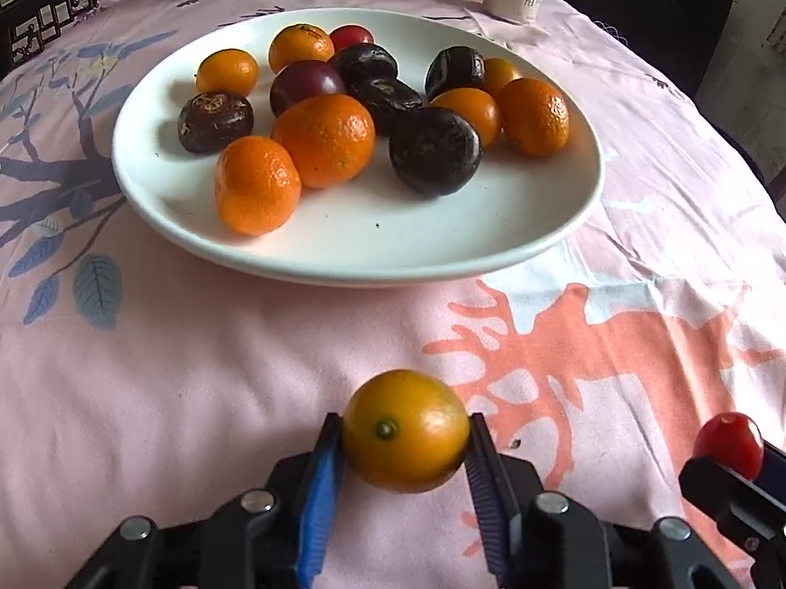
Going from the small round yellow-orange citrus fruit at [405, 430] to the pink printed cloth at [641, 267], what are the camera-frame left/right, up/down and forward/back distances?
124 millimeters right, 54 millimeters up, 93 millimeters forward.
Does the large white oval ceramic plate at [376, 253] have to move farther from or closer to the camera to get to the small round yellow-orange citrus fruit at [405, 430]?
Closer.
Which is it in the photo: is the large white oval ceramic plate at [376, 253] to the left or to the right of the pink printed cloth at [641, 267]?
Left.
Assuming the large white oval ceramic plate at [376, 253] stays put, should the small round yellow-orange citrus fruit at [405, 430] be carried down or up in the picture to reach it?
Up.
